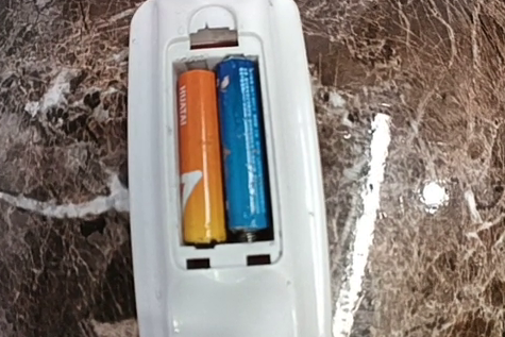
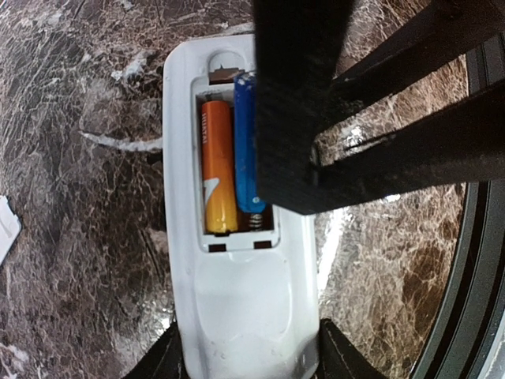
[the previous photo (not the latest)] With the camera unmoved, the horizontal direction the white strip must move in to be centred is left.
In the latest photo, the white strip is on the left.
